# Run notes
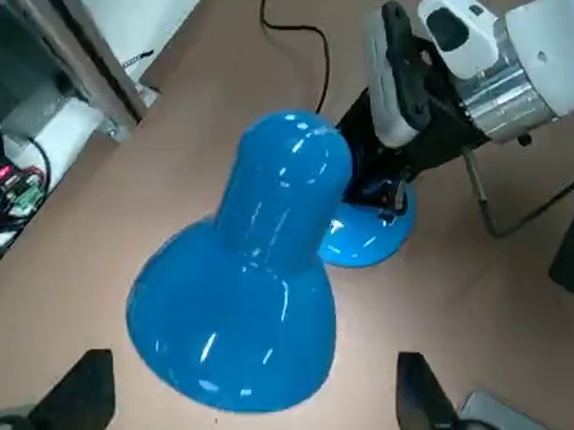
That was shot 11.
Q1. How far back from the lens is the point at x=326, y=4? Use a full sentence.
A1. Seen from the camera, the point at x=326, y=4 lies at a depth of 60.7 cm.

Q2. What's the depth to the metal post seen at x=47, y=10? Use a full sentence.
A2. Relative to the camera, the metal post seen at x=47, y=10 sits at a depth of 35.9 cm.

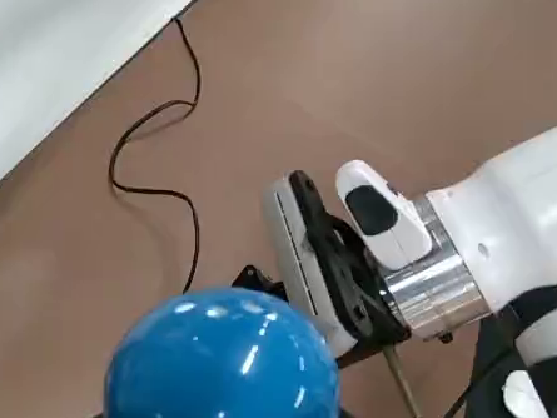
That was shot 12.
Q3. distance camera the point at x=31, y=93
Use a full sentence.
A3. From the lens, the point at x=31, y=93 is about 54.6 cm away.

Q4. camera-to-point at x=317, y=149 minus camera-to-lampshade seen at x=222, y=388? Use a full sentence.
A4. With the lampshade seen at x=222, y=388 set to zero depth, the point at x=317, y=149 sits at 52.9 cm.

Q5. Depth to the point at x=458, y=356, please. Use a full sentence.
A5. The camera sees the point at x=458, y=356 at a depth of 52.4 cm.

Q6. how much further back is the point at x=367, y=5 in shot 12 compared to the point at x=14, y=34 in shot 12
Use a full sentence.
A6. From the camera, the point at x=367, y=5 in shot 12 is more distant than the point at x=14, y=34 in shot 12 by 28.0 cm.

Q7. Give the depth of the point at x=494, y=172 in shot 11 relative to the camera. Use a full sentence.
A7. Looking through the camera, the point at x=494, y=172 in shot 11 is about 55.0 cm away.

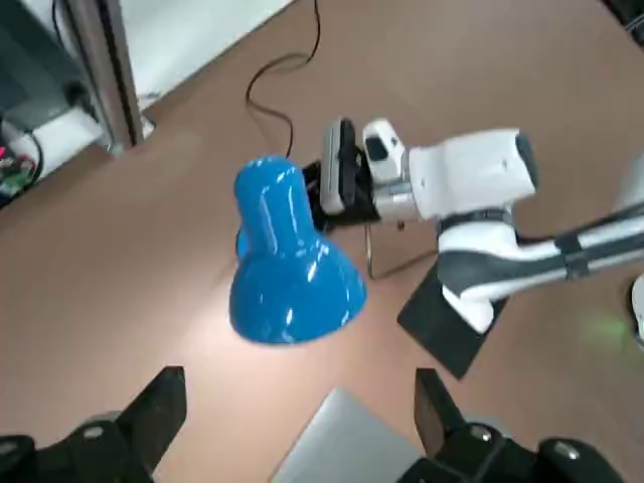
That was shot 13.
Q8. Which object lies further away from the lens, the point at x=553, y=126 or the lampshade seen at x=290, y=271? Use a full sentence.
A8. Of the two, the point at x=553, y=126 and the lampshade seen at x=290, y=271, the farther is the point at x=553, y=126.

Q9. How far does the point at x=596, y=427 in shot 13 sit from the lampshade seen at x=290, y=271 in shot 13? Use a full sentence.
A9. The direct distance between the lampshade seen at x=290, y=271 in shot 13 and the point at x=596, y=427 in shot 13 works out to 80.3 cm.

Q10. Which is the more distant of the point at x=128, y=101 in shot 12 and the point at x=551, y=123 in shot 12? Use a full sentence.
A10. Of the point at x=128, y=101 in shot 12 and the point at x=551, y=123 in shot 12, the more distant from the viewpoint is the point at x=551, y=123 in shot 12.

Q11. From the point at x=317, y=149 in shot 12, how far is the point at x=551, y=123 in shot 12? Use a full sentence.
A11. The straight-line distance between the point at x=317, y=149 in shot 12 and the point at x=551, y=123 in shot 12 is 47.0 cm.

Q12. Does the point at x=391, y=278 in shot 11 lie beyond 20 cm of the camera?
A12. Yes.

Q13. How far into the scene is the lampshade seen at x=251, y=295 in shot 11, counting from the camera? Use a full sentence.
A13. The range from the camera to the lampshade seen at x=251, y=295 in shot 11 is 21.4 cm.

